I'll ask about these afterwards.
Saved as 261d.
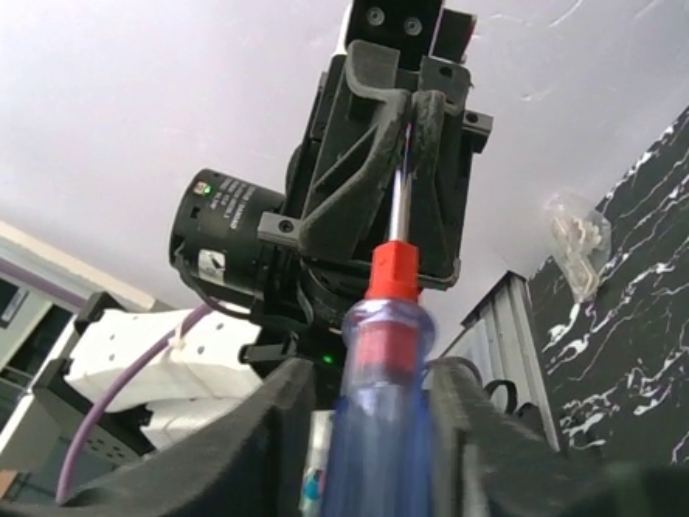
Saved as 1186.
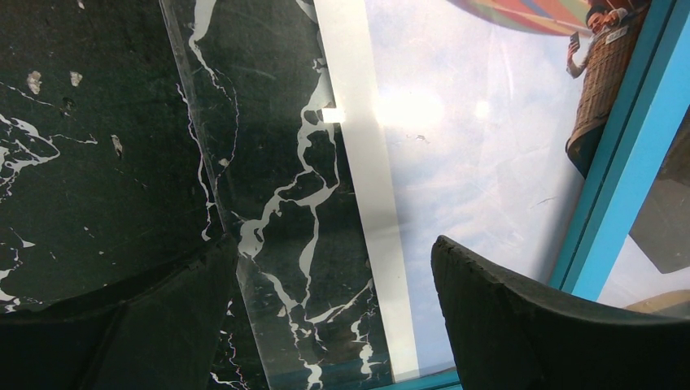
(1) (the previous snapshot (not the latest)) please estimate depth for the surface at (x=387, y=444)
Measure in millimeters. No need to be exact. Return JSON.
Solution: {"result_mm": 123}
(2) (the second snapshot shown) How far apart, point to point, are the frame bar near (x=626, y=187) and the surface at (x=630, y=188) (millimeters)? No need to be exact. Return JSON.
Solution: {"result_mm": 2}
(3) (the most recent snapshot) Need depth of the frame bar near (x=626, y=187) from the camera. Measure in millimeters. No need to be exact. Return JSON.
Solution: {"result_mm": 156}
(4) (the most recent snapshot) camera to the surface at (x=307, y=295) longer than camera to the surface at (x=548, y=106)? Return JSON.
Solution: {"result": true}
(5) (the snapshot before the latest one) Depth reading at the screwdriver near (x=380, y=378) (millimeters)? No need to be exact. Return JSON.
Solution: {"result_mm": 133}
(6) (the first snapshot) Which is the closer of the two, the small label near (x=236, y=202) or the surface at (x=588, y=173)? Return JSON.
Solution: {"result": "small label near (x=236, y=202)"}
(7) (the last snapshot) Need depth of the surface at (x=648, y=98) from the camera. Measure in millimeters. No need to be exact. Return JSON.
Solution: {"result_mm": 138}
